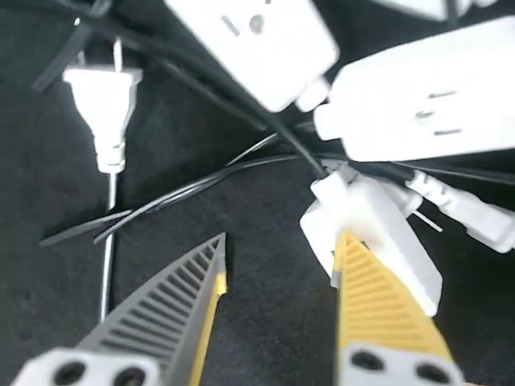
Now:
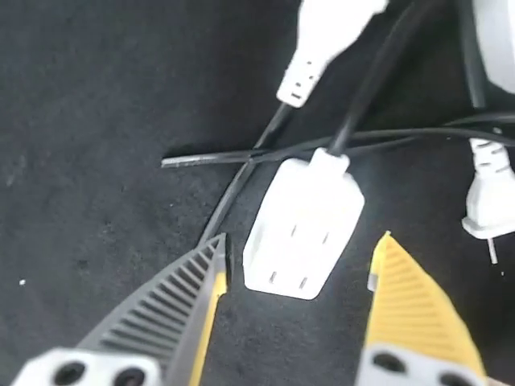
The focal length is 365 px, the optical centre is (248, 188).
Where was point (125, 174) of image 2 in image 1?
[24, 257]
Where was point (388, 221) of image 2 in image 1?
[250, 242]
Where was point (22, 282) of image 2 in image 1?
out of view
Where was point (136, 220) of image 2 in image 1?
[48, 291]
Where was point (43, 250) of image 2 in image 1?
out of view
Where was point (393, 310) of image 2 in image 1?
on the gripper
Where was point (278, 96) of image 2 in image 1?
[99, 169]
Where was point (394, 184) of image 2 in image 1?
[238, 209]
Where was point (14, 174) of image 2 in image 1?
out of view
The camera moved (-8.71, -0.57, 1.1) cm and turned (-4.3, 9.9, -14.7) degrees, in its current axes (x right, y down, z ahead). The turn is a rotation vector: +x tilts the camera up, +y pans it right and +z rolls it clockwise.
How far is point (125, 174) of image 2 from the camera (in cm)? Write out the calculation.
In image 1: (24, 257)
Lens distortion: small
Without the rotation = (24, 257) rotated by (4.3, -9.9, 14.7) degrees = (-80, 161)
Shift in x = -80 - 125 = -205 px
Pixels from centre = -80 - 248 = -328 px
Depth = (focal length × move right - pixels from centre × move ahead) / shift = (365 × (-8.71) - (-328) × 1.1) / (-205) = (-3179.15 - (-360.8)) / (-205) = -2818.35 / (-205) = 13.7 cm
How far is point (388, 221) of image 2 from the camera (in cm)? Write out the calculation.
In image 1: (250, 242)
Lens distortion: small
Without the rotation = (250, 242) rotated by (4.3, -9.9, 14.7) degrees = (177, 206)
Shift in x = 177 - 388 = -211 px
Pixels from centre = 177 - 248 = -71 px
Depth = (focal length × move right - pixels from centre × move ahead) / shift = (365 × (-8.71) - (-71) × 1.1) / (-211) = (-3179.15 - (-78.1)) / (-211) = -3101.05 / (-211) = 14.7 cm
